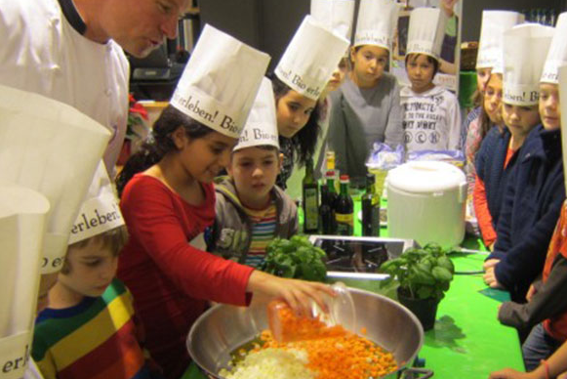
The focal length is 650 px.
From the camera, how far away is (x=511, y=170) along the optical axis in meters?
2.15

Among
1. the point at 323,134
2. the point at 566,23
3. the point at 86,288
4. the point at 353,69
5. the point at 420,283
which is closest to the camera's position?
the point at 86,288

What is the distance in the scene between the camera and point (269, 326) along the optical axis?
146 centimetres

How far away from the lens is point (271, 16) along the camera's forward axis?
233 inches

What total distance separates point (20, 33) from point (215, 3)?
422 centimetres

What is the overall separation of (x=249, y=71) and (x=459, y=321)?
848 millimetres

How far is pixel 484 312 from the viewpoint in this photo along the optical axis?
175 cm

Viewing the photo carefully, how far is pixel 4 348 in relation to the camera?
2.48ft

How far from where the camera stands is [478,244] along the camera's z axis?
2329 mm

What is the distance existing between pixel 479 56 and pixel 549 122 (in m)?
1.21

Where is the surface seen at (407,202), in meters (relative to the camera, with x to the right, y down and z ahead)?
(0.40, 0.04, 2.08)

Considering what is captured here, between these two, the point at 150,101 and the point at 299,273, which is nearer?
the point at 299,273

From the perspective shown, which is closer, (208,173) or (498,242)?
(208,173)

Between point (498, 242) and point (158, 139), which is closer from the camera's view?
point (158, 139)

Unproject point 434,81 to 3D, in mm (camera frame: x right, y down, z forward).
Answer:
(879, -622, 3800)

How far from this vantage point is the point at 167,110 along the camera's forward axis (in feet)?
5.63

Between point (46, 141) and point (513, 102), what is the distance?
1.66 meters

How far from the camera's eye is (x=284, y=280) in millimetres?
1348

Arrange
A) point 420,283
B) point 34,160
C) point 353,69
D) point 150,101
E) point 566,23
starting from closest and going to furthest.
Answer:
1. point 34,160
2. point 420,283
3. point 566,23
4. point 353,69
5. point 150,101

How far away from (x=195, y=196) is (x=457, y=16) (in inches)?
101

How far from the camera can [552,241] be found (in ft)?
5.68

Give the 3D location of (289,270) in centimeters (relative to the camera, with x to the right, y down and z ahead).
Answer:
(2, 20, 161)

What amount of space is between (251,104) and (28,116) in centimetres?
85
